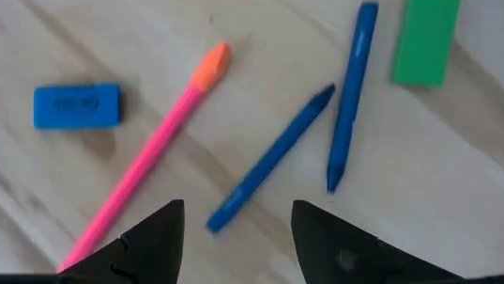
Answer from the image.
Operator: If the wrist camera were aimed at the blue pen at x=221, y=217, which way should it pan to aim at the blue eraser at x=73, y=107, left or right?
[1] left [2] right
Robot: 1
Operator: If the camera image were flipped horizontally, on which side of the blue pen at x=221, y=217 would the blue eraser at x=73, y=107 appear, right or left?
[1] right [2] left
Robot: 1
